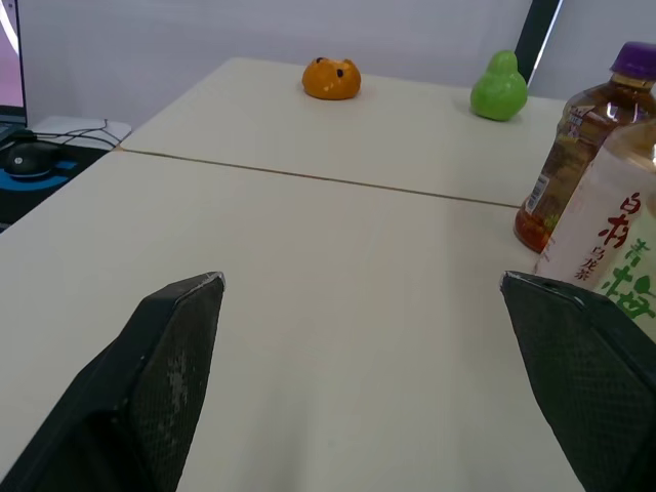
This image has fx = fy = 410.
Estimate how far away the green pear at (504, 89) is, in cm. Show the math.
Actual size: about 6.9 cm
Edges: (483, 75), (525, 102)
Apparent size = sqrt((525 - 483)^2 + (102 - 75)^2) = 50 px
Distance = focal length * actual size / apparent size = 410 * 6.9 / 50 = 56.6 cm
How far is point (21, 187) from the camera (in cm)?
63.0
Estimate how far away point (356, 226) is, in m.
0.33
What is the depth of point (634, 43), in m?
0.25
